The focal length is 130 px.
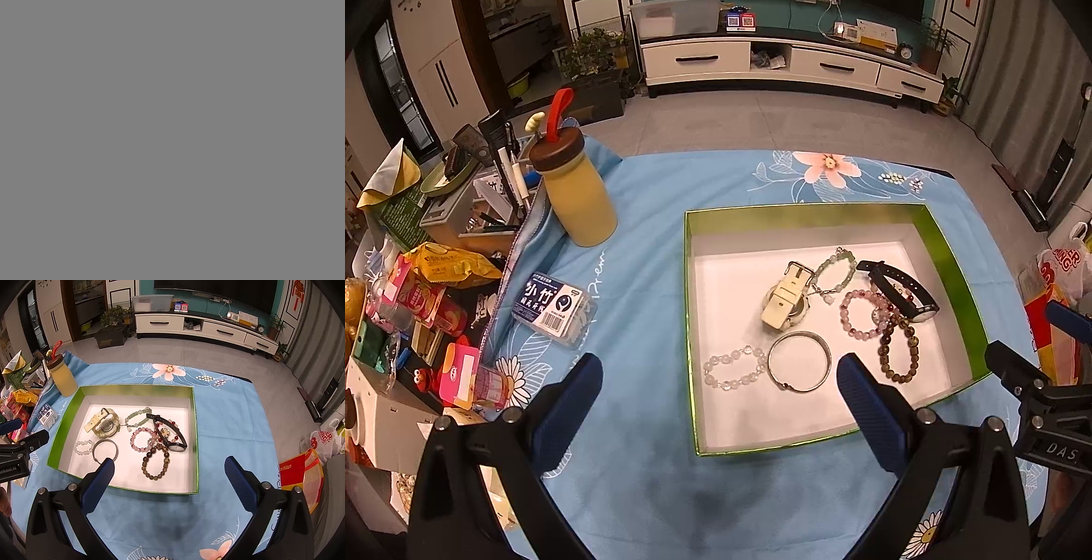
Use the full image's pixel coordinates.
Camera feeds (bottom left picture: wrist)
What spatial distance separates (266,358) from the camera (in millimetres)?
1529

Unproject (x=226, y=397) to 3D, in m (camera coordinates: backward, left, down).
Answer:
(-0.361, -0.163, -0.068)

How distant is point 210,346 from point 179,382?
147.0cm

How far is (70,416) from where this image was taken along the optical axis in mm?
238

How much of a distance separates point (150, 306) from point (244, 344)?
51.82 inches

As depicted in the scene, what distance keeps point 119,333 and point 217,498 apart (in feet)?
5.781

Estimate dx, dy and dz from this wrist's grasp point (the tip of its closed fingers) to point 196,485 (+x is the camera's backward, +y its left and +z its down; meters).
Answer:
(-0.035, -0.035, 0.053)

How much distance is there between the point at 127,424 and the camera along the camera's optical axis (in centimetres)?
29.2

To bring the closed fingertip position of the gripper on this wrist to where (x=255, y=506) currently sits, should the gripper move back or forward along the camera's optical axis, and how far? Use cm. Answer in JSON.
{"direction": "back", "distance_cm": 7.7}

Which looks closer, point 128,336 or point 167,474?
point 167,474

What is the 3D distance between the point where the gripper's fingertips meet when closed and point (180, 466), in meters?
0.131

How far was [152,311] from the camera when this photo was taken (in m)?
1.184

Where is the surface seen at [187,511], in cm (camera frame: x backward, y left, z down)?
(-20.1, -3.2, 16.8)

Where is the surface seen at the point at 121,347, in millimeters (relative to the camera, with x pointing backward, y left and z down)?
(-1385, 605, -898)

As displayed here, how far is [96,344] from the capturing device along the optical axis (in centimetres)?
149.8

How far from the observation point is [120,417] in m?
0.304

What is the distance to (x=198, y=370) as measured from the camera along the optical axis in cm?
41.7

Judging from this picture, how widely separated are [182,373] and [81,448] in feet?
1.187

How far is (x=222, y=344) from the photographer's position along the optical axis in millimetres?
1503

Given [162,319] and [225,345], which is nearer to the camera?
[162,319]

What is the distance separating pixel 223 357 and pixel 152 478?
1.554m

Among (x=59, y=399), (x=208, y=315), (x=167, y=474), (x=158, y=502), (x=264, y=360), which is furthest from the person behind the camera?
(x=264, y=360)

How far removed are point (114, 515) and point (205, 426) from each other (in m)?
0.275

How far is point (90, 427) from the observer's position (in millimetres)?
226

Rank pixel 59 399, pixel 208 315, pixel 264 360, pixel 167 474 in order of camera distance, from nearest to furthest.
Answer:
1. pixel 167 474
2. pixel 59 399
3. pixel 208 315
4. pixel 264 360

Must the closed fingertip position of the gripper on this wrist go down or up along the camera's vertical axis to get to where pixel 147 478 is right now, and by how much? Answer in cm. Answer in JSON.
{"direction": "down", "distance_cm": 7.4}

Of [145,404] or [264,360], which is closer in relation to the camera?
[145,404]
